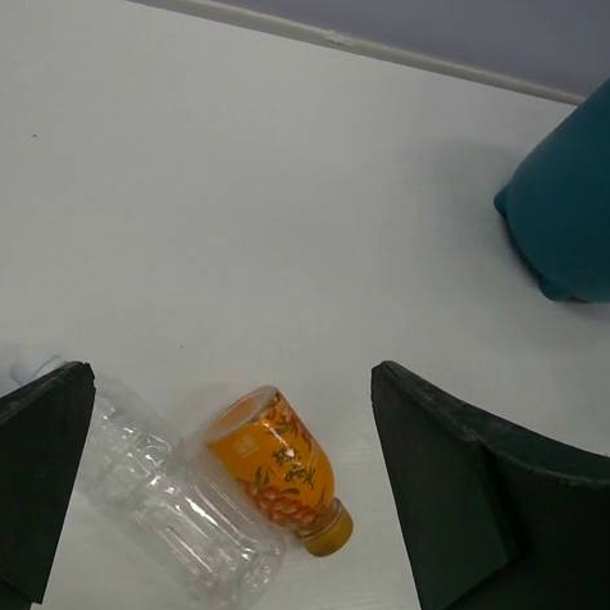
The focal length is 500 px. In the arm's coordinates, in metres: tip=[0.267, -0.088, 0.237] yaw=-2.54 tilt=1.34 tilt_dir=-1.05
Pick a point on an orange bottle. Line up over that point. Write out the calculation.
Orange bottle: pixel (258, 438)
Spot straight below the gripper: (139, 474)
Offset right in the picture ≈ 0.067 m
Offset up in the picture ≈ 0.016 m
Picture right, in the arm's axes = (cos(yaw), sin(yaw)) = (cos(-2.54), sin(-2.54)) = (-0.824, -0.566)
Picture up, in the arm's axes = (-sin(yaw), cos(yaw)) = (0.566, -0.824)
Move = offset right × picture right + offset up × picture up = 0.067 × (-0.824, -0.566) + 0.016 × (0.566, -0.824) = (-0.046, -0.051) m
Goal = tip + move = (0.267, -0.088) + (-0.046, -0.051) = (0.221, -0.139) m
Length of the move = √((-0.046)² + (-0.051)²) = 0.069 m
Lined up to begin with (within 0.02 m)? 0.069 ≥ 0.02, so no
